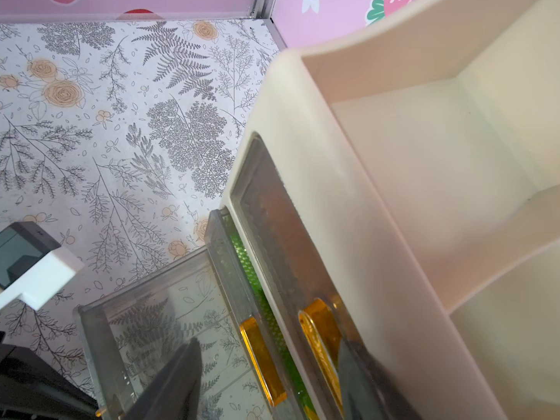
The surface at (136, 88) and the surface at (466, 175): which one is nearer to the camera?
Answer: The surface at (466, 175).
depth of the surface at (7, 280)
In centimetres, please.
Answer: Approx. 14.1 centimetres.
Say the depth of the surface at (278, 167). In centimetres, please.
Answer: Approx. 10.1 centimetres.
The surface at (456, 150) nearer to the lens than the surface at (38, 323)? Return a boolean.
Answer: True
